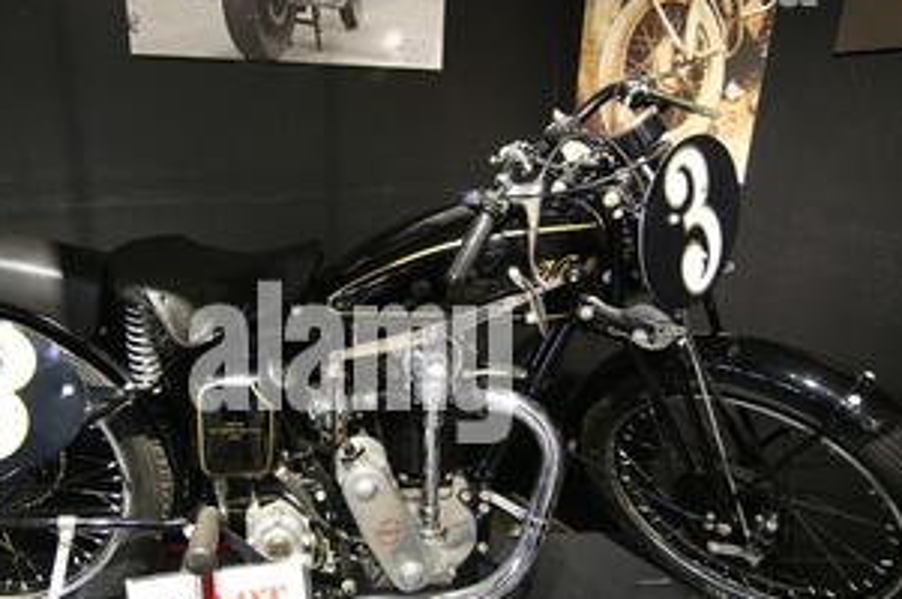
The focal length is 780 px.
Q1. distance camera the front fork
a: 1.32 m
b: 2.85 m
A1. a

Q2. Give me the depth of the black and white photo near [292, 10].
a: 0.79 m
b: 1.62 m
c: 0.39 m
A2. b

Q3. Is pixel [537, 91] or pixel [70, 133] the nearer one?
a: pixel [537, 91]
b: pixel [70, 133]
A3. b

Q4. Tell me how far into the scene pixel [543, 64] sits, measured from the camera.
a: 3.79 m
b: 1.87 m
A4. b

Q5. What is the depth value of pixel [1, 438]?
a: 2.38 m
b: 1.27 m
A5. b

Q6. I need the actual distance from the black and white photo near [292, 10] to the front fork near [702, 429], not the on-screen one.
a: 1.17 m
b: 2.45 m
A6. a

Q7. How far is it from pixel [537, 91] over to pixel [543, 64]?
a: 0.13 m
b: 0.29 m
c: 0.03 m
d: 0.06 m
A7. d

